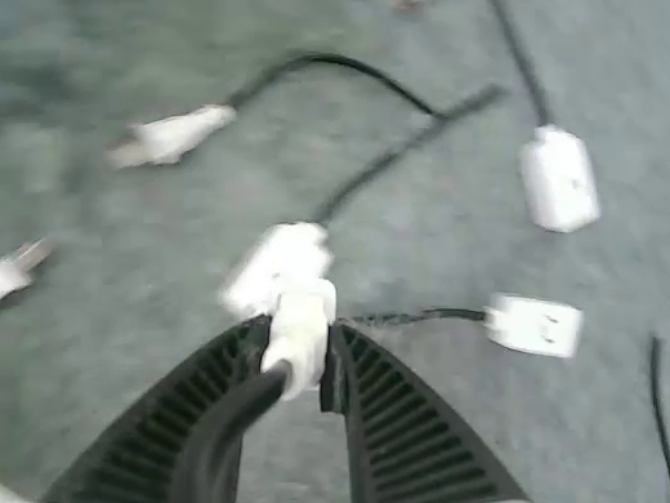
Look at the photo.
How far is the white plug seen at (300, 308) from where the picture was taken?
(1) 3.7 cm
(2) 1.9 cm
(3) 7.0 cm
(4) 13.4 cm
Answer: (4) 13.4 cm
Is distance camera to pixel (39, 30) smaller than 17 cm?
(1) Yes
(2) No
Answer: (2) No
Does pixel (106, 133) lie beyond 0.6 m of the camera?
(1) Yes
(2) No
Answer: (2) No
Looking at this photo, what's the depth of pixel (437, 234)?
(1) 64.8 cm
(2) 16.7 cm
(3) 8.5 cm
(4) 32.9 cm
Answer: (4) 32.9 cm
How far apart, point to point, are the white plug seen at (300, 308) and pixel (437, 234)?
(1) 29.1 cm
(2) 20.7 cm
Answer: (2) 20.7 cm
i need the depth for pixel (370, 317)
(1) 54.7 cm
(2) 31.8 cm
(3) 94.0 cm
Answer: (2) 31.8 cm
